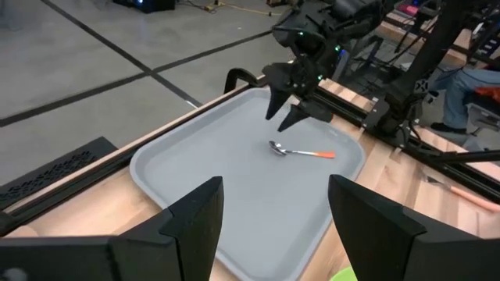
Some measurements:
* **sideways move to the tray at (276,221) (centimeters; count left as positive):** -3.4
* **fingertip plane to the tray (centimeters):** 29.2
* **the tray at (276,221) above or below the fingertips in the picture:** below
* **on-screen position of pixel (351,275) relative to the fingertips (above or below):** below
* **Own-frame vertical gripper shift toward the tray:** down
